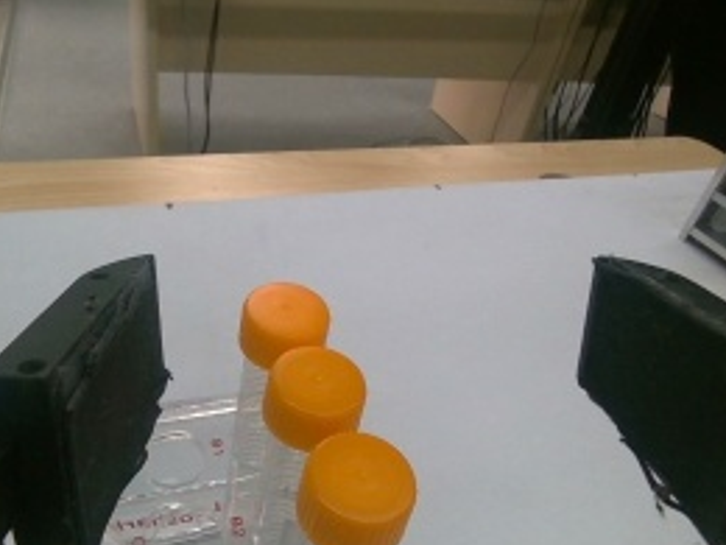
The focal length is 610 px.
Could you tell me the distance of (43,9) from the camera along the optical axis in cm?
272.7

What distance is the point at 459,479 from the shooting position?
10.19 inches

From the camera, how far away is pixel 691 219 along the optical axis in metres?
0.46

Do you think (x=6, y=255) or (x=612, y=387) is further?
(x=6, y=255)

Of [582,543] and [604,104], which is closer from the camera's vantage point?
[582,543]

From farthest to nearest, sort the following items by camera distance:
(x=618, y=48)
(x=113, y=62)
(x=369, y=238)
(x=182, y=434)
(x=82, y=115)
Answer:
(x=113, y=62)
(x=82, y=115)
(x=618, y=48)
(x=369, y=238)
(x=182, y=434)

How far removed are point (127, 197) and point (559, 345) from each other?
29.9 cm

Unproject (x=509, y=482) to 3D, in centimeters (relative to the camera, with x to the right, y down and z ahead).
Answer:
(6.2, 9.0, 26.3)

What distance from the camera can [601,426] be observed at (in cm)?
30.0

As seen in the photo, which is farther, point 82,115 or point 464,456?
point 82,115

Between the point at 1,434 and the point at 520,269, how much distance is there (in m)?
0.36

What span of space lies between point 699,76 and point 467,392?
1.38 m

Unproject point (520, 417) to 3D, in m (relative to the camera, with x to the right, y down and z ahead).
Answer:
(0.074, 0.069, 0.294)

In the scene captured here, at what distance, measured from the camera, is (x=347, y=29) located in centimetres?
154.9

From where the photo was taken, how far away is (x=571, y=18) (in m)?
1.73

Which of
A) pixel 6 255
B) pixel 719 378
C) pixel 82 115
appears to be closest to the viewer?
pixel 719 378

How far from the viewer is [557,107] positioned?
1924 millimetres

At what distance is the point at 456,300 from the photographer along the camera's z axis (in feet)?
1.17

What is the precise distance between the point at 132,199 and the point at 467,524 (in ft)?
1.01

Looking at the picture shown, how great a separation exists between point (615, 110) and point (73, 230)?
4.802 feet

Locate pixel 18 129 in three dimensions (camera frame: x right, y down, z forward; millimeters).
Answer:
(-1070, -443, 1794)

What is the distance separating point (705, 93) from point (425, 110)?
123.1 cm

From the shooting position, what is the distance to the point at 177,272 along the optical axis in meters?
0.33
